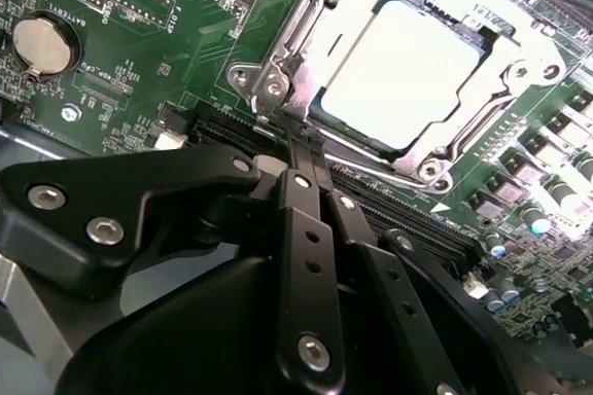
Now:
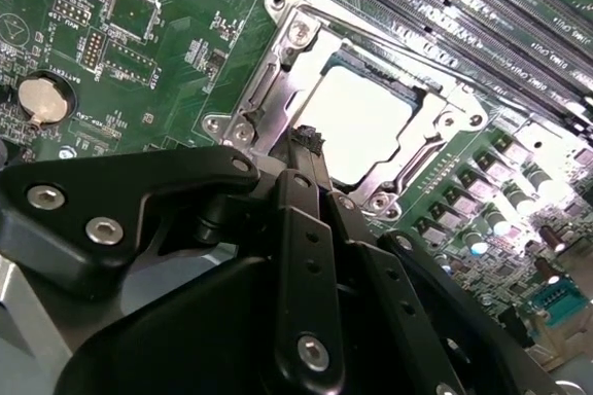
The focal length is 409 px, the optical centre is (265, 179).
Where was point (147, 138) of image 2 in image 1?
[163, 93]
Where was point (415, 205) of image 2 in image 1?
[469, 175]
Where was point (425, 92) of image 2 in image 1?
[496, 34]
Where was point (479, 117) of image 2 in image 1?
[555, 68]
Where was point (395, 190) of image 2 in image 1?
[449, 157]
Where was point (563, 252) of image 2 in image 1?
out of view
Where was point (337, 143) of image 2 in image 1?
[385, 98]
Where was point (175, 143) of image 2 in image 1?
[195, 99]
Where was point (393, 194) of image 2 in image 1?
[446, 162]
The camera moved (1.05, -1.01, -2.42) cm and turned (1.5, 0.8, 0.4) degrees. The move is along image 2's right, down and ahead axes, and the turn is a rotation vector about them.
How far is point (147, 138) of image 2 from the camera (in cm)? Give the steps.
Same point in image 1: (163, 93)
Lens distortion: small
Corrected for the turn = (163, 93) rotated by (-1.5, -0.8, -0.4) degrees = (157, 105)
Shift in y = 105 − 138 = -33 px
Pixels from centre = 105 − 179 = -74 px
Depth = (focal length × move down − pixels from centre × move ahead) / shift = (409 × (-1.01) − (-74) × (-2.42)) / (-33) = (-413.09 − 179.08) / (-33) = -592.17 / (-33) = 17.9 cm
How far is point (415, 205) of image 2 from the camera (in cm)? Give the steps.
Same point in image 1: (469, 175)
Lens distortion: small
Corrected for the turn = (469, 175) rotated by (-1.5, -0.8, -0.4) degrees = (462, 184)
Shift in x = 462 − 415 = 47 px
Pixels from centre = 462 − 265 = 197 px
Depth = (focal length × move right − pixels from centre × move ahead) / shift = (409 × 1.05 − 197 × (-2.42)) / 47 = (429.45 − (-476.74)) / 47 = 906.19 / 47 = 19.3 cm
